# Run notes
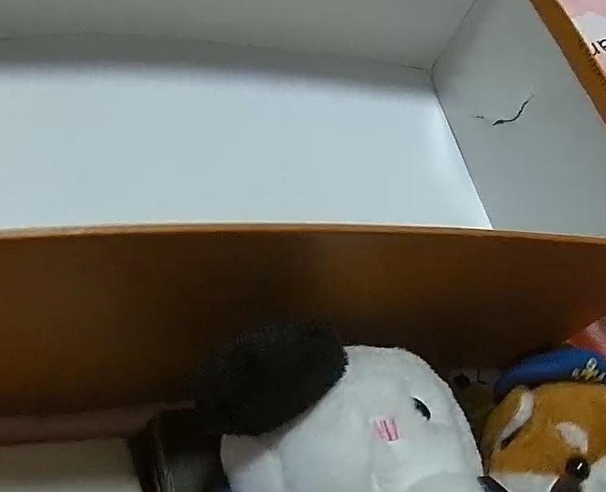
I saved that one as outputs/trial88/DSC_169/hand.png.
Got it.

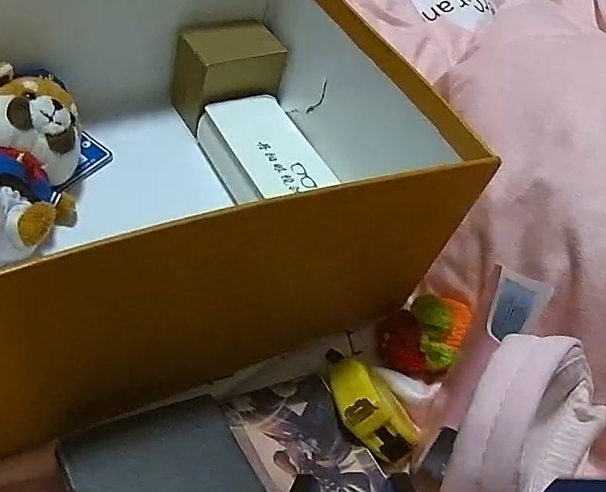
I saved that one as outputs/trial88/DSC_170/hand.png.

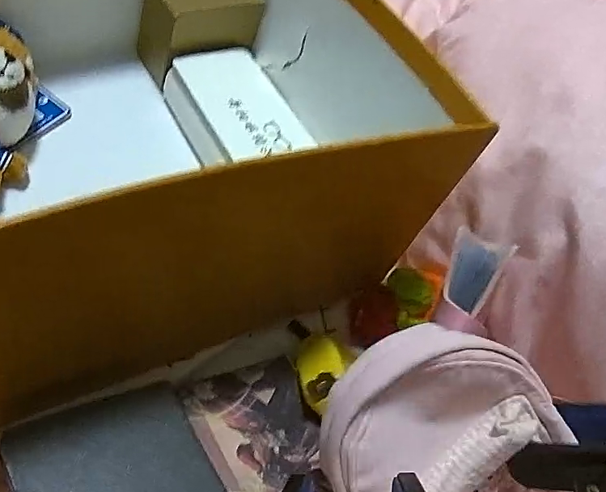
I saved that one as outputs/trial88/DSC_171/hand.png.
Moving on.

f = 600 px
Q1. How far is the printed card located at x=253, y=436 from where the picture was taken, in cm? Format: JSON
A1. {"result_cm": 23.5}

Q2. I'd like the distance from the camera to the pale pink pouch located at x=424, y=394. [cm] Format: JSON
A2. {"result_cm": 19.5}

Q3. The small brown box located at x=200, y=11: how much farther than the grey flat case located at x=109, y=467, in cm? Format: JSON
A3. {"result_cm": 12.2}

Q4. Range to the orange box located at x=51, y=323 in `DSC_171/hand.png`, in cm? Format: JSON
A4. {"result_cm": 18.2}

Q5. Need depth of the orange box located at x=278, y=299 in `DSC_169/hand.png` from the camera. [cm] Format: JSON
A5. {"result_cm": 16.7}

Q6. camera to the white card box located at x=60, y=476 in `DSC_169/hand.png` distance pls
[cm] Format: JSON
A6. {"result_cm": 19.4}

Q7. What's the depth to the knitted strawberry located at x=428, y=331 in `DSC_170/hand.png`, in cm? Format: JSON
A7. {"result_cm": 31.1}

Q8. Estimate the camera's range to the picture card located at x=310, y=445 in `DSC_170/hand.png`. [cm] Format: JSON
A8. {"result_cm": 26.2}

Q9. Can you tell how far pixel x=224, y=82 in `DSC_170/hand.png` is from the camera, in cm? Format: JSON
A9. {"result_cm": 36.9}

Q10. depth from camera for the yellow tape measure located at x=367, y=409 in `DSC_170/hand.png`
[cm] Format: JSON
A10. {"result_cm": 26.9}

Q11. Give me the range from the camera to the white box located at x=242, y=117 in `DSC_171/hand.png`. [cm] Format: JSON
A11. {"result_cm": 31.8}

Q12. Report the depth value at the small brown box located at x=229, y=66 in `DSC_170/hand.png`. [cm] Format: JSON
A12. {"result_cm": 36.2}

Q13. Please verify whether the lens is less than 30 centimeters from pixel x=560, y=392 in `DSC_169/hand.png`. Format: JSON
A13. {"result": true}

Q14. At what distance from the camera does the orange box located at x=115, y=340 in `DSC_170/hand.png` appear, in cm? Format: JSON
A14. {"result_cm": 21.3}

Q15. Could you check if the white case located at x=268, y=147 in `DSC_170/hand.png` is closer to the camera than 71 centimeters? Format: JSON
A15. {"result": true}

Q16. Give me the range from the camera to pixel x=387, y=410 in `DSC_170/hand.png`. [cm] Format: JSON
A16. {"result_cm": 26.6}

